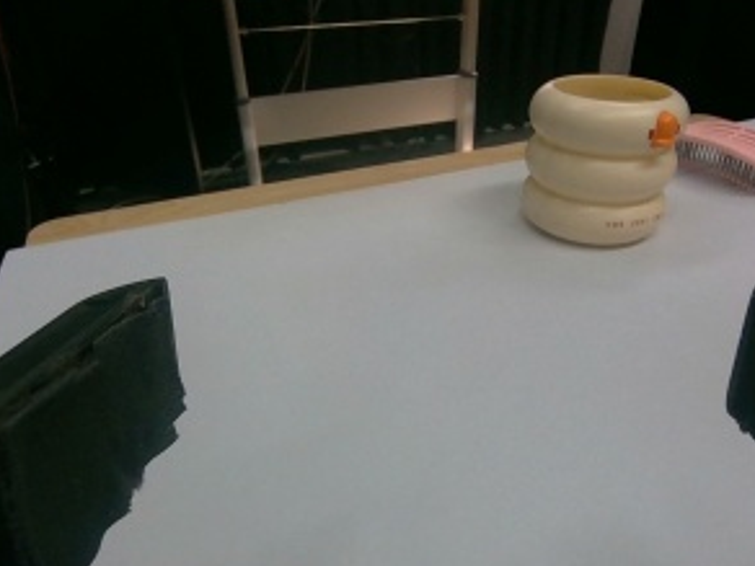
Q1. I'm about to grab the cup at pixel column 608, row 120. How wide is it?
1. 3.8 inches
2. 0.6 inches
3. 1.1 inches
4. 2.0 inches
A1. 1

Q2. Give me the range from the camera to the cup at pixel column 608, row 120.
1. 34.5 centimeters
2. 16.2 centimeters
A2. 1

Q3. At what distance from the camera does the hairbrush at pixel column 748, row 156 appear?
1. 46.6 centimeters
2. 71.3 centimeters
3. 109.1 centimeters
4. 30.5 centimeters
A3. 1

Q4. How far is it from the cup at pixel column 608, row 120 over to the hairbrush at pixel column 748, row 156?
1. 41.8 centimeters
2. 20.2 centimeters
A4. 2

